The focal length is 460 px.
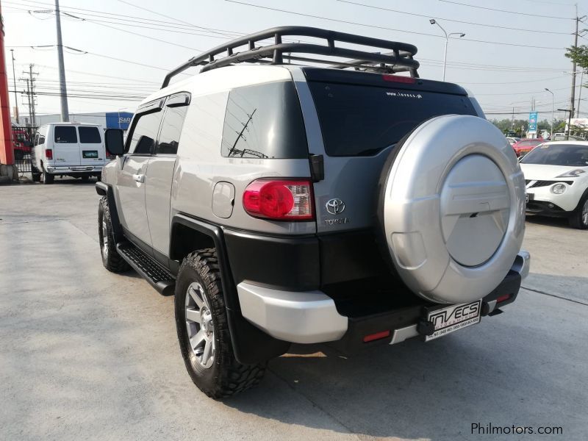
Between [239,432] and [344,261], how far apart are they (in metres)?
1.06

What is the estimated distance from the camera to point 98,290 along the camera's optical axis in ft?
15.4

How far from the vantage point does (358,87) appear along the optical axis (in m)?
2.62

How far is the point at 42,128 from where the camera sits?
630 inches

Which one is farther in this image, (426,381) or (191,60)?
(191,60)

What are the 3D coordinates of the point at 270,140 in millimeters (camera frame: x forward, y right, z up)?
(2303, -119, 400)

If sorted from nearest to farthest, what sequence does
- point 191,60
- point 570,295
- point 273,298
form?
point 273,298
point 191,60
point 570,295

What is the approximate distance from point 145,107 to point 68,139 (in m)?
12.8

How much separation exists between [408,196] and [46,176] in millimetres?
16474

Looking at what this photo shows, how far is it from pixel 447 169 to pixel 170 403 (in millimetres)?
1992

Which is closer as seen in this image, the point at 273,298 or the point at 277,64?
the point at 273,298

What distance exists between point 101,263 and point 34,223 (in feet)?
11.5

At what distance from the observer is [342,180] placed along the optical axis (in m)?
2.33

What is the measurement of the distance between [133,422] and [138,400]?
21 centimetres

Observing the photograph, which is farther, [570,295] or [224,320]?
[570,295]

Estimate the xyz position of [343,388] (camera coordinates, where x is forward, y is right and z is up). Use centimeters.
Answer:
(284, 30, -103)

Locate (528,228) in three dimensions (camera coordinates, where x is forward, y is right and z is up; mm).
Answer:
(8070, 4089, -134)

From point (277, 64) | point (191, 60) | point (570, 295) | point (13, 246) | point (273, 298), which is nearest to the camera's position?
point (273, 298)

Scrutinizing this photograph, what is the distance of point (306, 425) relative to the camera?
8.14 ft

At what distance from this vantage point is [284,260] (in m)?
2.18

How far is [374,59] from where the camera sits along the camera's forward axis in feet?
10.9

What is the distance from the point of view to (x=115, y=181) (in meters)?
4.72

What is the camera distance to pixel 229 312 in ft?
7.79
